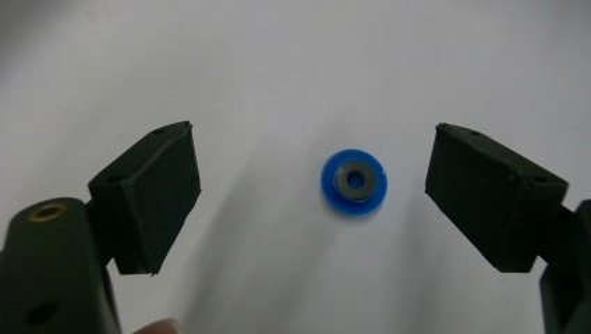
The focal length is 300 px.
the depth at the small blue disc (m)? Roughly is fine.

0.13

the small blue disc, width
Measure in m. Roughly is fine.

0.03

